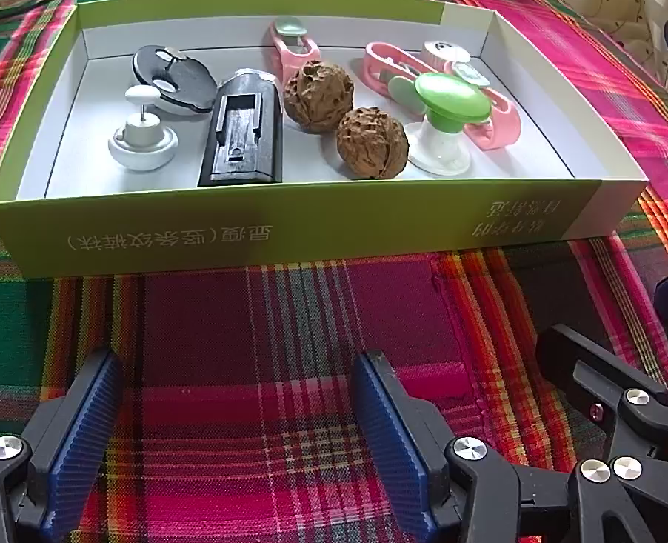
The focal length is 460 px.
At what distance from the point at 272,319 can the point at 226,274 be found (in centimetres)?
2.1

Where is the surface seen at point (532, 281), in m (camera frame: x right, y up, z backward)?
(0.076, -0.005, -0.163)

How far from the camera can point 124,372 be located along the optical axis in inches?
4.55

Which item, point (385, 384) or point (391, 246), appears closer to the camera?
point (385, 384)

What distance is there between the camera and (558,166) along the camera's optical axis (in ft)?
0.678

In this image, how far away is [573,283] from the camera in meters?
0.167

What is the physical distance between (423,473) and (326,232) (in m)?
0.079

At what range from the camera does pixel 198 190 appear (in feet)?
0.364

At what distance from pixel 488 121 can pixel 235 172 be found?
0.121 m

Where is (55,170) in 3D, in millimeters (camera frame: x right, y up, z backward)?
(-106, 39, -150)

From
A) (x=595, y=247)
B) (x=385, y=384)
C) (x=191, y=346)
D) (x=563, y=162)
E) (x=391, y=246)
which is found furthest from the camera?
(x=563, y=162)

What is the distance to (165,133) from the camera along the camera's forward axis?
0.506 feet

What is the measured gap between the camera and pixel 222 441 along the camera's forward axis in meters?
0.112

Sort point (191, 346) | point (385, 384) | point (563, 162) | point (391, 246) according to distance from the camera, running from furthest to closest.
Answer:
point (563, 162)
point (391, 246)
point (191, 346)
point (385, 384)

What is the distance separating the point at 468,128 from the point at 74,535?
21.8cm

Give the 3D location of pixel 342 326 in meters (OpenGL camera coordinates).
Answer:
(0.003, -0.017, -0.139)

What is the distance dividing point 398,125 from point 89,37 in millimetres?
165

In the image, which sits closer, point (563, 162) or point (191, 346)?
point (191, 346)

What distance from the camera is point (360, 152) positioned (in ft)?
0.526

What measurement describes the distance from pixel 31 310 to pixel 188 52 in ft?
0.524

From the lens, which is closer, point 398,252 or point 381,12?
point 398,252

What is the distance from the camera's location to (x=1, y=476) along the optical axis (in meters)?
0.058

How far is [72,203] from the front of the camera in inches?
4.10
